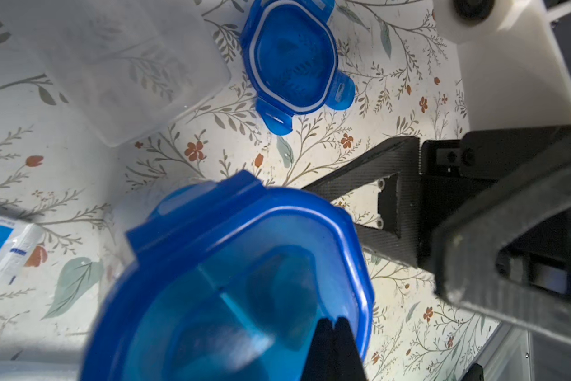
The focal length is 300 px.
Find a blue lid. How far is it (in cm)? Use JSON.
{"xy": [226, 227], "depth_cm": 7.5}
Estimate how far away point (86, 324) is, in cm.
17.6
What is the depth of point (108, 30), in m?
0.176
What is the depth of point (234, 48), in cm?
22.2
